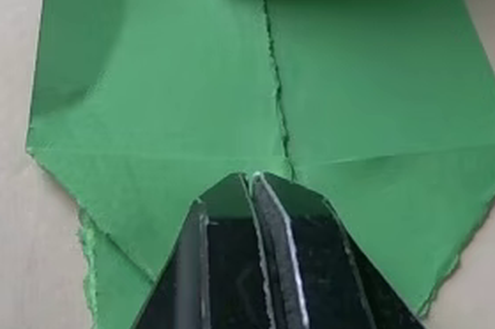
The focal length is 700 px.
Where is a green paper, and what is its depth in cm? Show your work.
Location: (324, 66)
Opposite edges: (32, 114), (462, 0)
Apparent size = sqrt((462 - 32)**2 + (114 - 0)**2) = 445 px
Actual size ~ 7.7 cm
Distance from the camera = focal length * actual size / apparent size = 700 * 7.7 / 445 = 12.1 cm
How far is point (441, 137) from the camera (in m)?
0.11
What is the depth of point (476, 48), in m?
0.12
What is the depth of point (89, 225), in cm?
10.0
